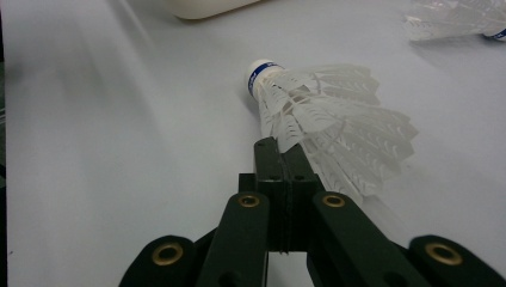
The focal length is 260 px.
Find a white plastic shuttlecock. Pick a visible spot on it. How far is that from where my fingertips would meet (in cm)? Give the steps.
Where the fingertips would meet: pixel (273, 158), depth ≈ 11.2 cm
White plastic shuttlecock: pixel (322, 114), depth ≈ 10.6 cm
Forward = object depth − fingertip depth = 10.6 − 11.2 = -0.6 cm
Right of the fingertips ≈ 2.0 cm
Down from the fingertips ≈ -1.8 cm
Total distance = √(forward² + right² + down²) = √((-0.6)² + 2.0² + (-1.8)²) = 2.8 cm
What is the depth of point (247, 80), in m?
0.165
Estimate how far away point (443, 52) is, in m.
0.202
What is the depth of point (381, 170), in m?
0.115
